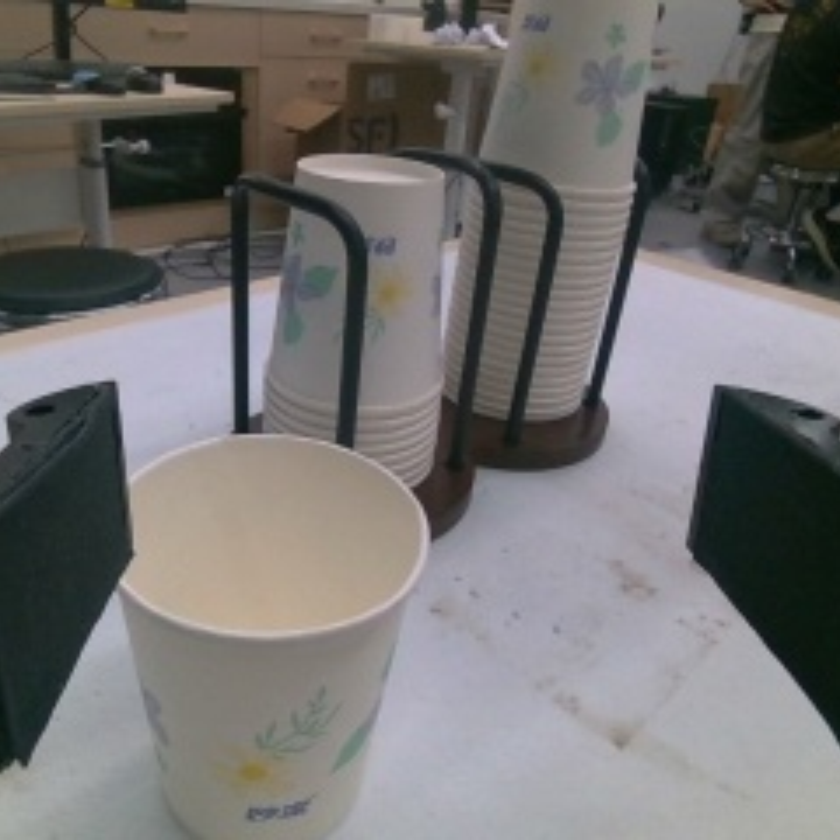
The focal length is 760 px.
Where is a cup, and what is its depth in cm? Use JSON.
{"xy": [278, 526], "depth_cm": 19.9}
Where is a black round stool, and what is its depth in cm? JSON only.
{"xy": [29, 288], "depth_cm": 111.5}
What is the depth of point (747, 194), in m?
3.00
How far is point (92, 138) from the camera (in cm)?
182.8
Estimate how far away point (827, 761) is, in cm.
21.5
